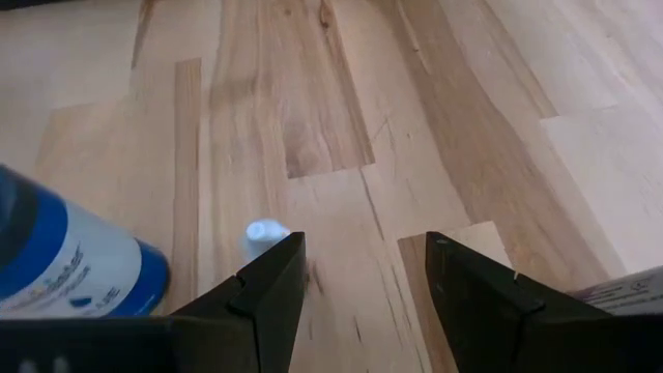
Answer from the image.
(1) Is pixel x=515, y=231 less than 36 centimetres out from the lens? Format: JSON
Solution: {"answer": true}
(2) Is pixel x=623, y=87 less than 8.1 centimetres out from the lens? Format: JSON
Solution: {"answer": false}
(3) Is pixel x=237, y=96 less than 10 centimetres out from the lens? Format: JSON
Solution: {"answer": false}
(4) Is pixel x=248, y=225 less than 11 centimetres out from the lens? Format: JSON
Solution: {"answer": false}
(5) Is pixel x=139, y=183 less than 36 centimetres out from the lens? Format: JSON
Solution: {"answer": true}
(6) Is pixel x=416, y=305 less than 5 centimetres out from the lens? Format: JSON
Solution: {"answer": false}
